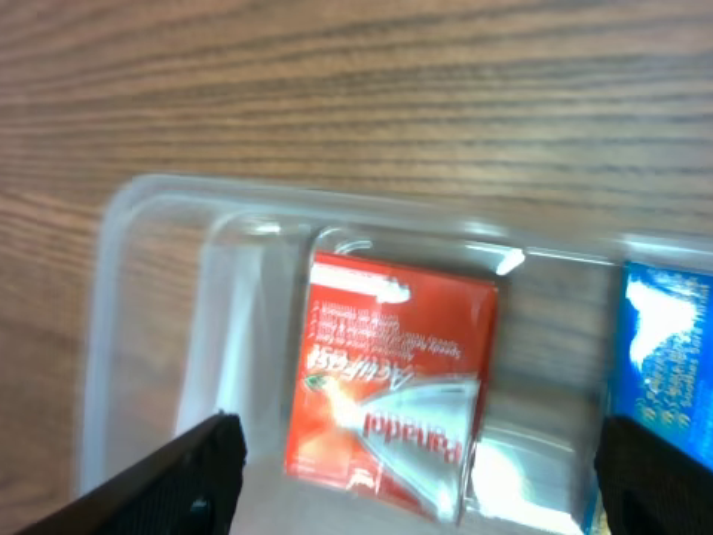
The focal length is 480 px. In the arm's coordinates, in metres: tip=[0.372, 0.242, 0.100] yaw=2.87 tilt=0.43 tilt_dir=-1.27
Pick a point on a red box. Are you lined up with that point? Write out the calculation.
Red box: pixel (398, 320)
Where the gripper would land: (465, 351)
Gap right in the image ≈ -0.025 m
Gap up in the image ≈ 0.010 m
Image right, in the arm's axes = (cos(yaw), sin(yaw)) = (cos(2.87), sin(2.87)) = (-0.963, 0.268)
Image up, in the arm's axes = (-sin(yaw), cos(yaw)) = (-0.268, -0.963)
Move = gap right × image right + gap up × image up = -0.025 × (-0.963, 0.268) + 0.010 × (-0.268, -0.963) = (0.021, -0.016) m
New position = tip + move = (0.372, 0.242) + (0.021, -0.016) = (0.393, 0.226) m
Distance to move = √(0.021² + (-0.016)²) = 0.026 m
Lined up (within 0.02 m)? 0.026 ≥ 0.02, so no
